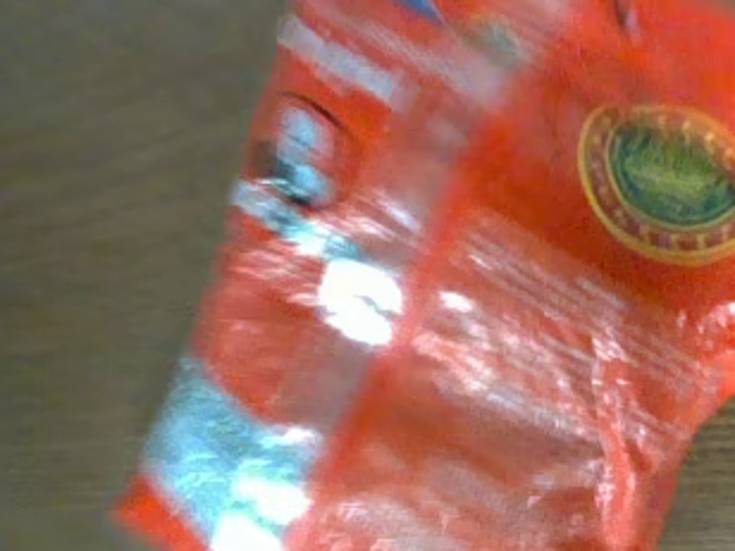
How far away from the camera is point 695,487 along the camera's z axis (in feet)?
0.509

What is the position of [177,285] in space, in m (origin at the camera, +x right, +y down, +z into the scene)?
(-0.054, 0.003, 0.233)

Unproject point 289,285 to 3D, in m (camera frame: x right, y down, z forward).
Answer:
(-0.015, 0.002, 0.159)

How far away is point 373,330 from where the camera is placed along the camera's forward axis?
0.484 feet

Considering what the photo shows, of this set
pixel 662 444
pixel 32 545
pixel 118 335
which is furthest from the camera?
pixel 32 545

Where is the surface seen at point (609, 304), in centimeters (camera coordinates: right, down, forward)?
(4.2, 0.5, 13.1)

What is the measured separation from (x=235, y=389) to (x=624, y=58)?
10.4 cm

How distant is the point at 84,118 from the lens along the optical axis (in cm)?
24.9

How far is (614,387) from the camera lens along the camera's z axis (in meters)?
0.130

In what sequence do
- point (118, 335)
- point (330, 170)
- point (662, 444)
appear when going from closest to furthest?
point (662, 444) → point (330, 170) → point (118, 335)

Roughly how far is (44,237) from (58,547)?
0.106 meters

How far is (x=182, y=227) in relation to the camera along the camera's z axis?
0.231 metres

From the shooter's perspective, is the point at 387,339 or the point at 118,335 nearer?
the point at 387,339

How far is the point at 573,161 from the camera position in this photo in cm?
13.7

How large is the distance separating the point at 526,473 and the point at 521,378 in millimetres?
18

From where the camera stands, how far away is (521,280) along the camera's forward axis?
0.441ft

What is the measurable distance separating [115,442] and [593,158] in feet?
0.601

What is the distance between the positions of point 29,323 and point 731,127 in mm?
227

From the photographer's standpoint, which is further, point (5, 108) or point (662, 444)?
point (5, 108)

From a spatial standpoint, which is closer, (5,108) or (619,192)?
(619,192)

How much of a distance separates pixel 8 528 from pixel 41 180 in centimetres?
12.6

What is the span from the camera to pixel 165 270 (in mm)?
235

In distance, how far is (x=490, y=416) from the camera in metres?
0.138
